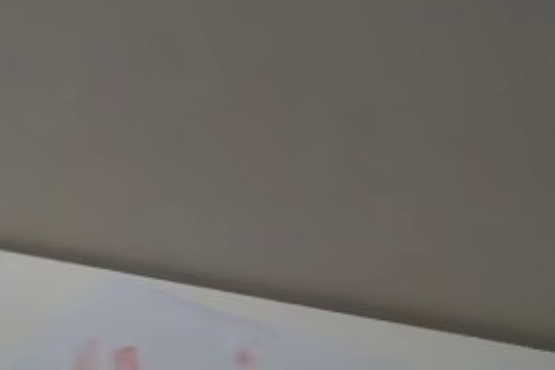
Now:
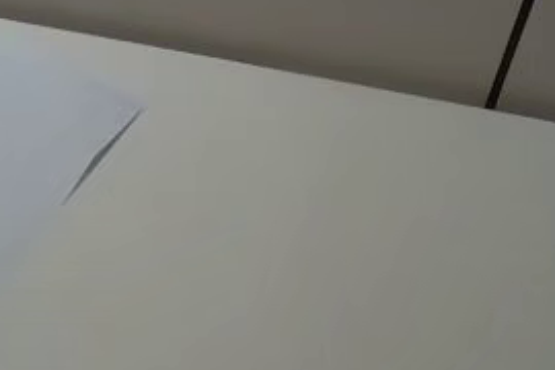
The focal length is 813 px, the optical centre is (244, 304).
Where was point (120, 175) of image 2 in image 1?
out of view
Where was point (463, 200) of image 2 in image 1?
out of view
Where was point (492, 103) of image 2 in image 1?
out of view
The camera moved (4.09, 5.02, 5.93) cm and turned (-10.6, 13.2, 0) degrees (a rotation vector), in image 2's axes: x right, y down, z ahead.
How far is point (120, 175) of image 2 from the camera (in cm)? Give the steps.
Same point in image 1: out of view, so can't triangulate
Depth by eye ≈ 30.5 cm
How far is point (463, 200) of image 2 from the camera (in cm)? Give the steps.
Same point in image 1: out of view, so can't triangulate
Depth by eye ≈ 30.8 cm
